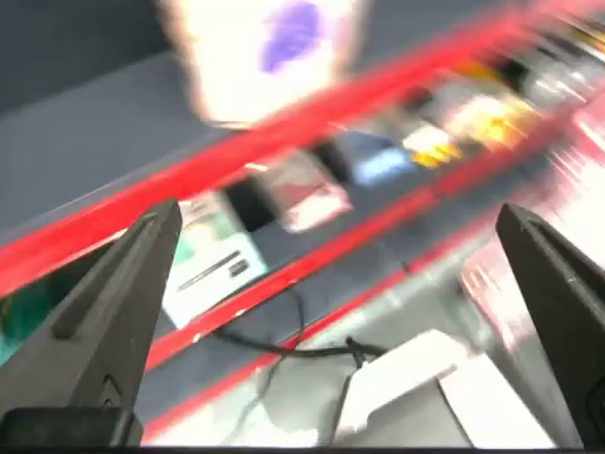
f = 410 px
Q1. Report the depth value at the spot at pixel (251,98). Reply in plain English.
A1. The estimated depth of the spot at pixel (251,98) from the camera is 36.1 centimeters.

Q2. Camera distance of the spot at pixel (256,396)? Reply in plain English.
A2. From where the picture was taken, the spot at pixel (256,396) is about 105.3 centimeters away.

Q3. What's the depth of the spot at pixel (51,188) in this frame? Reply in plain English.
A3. Relative to the camera, the spot at pixel (51,188) sits at a depth of 37.1 centimeters.

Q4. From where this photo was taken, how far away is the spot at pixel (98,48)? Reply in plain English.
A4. In this image, the depth of the spot at pixel (98,48) is roughly 45.3 centimeters.

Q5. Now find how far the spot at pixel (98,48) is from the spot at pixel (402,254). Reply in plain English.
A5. The actual distance between the spot at pixel (402,254) and the spot at pixel (98,48) is close to 92.6 centimeters.

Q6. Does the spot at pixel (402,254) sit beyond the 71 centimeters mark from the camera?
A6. yep

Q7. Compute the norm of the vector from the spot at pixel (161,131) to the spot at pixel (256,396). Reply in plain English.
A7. Measured in 3D, the distance from the spot at pixel (161,131) to the spot at pixel (256,396) is 84.0 centimeters.

